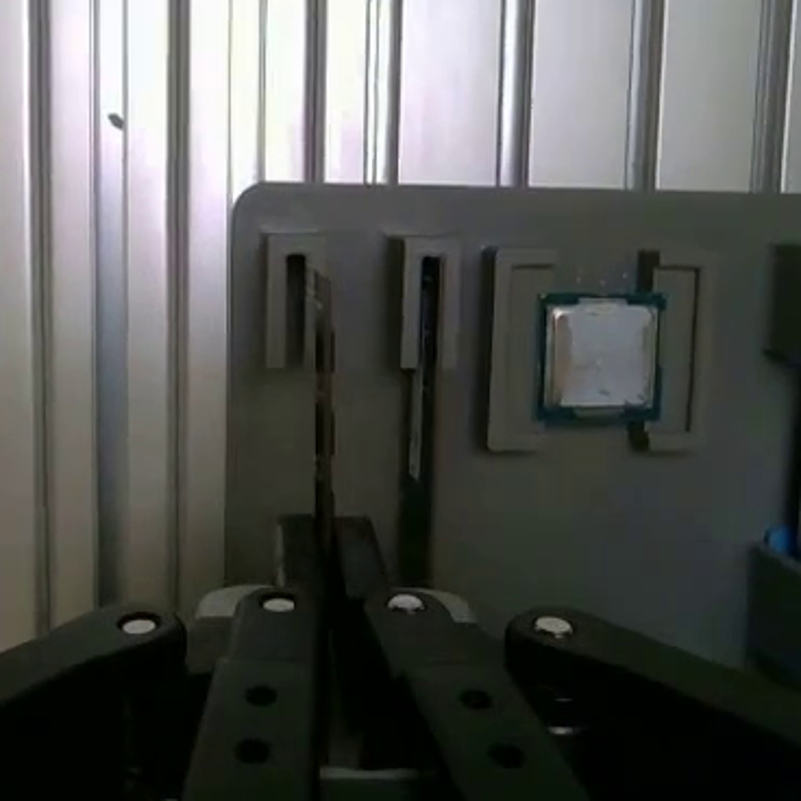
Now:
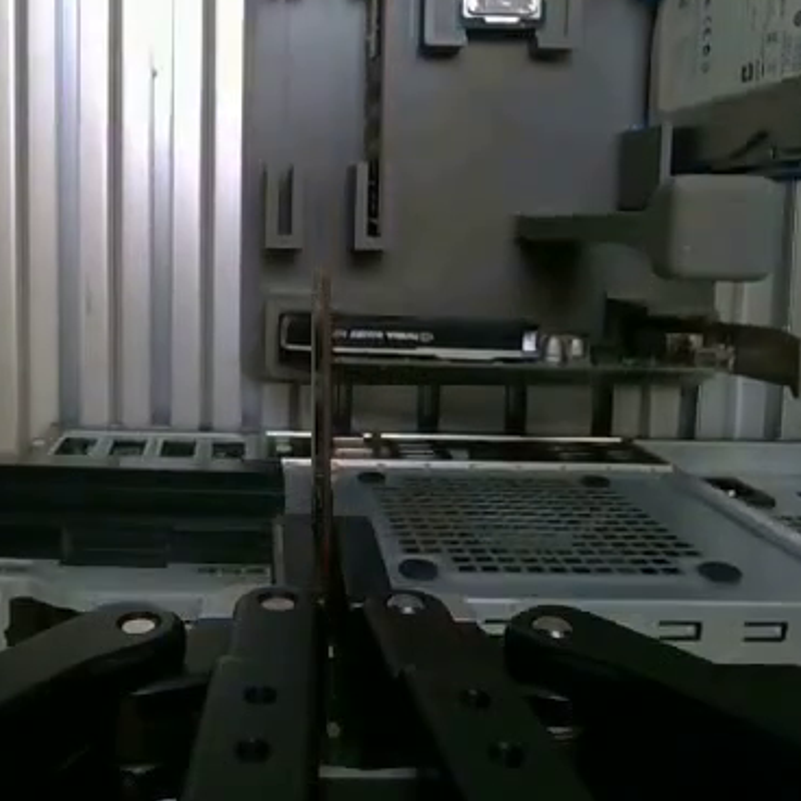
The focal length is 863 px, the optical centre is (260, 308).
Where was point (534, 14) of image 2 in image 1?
[644, 403]
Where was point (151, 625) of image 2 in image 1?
on the gripper
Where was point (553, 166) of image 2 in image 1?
[660, 591]
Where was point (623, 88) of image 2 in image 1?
[760, 485]
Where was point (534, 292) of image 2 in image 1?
hidden
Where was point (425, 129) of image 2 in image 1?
[484, 547]
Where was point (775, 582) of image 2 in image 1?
out of view
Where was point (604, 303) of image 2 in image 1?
hidden
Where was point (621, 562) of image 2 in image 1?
out of view
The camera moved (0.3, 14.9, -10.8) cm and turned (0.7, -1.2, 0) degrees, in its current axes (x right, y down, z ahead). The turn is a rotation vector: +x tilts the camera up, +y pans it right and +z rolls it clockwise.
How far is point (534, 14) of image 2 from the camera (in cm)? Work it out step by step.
Same point in image 1: (644, 403)
Lens distortion: small
Corrected for the turn = (644, 403) rotated by (-0.7, 1.2, 0) degrees = (666, 415)
Parallax in y = 415 - 14 = 401 px
Pixels from centre = 415 - 308 = 107 px
Depth = (focal length * move down - pixels from centre * move ahead) / parallax = (863 * 14.9 - 107 * (-10.8)) / 401 = (12858.7 - (-1155.6)) / 401 = 14014.3 / 401 = 34.9 cm
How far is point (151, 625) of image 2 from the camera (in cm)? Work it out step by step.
Same point in image 1: it moves with the camera, so can't triangulate
Depth: about 11.0 cm
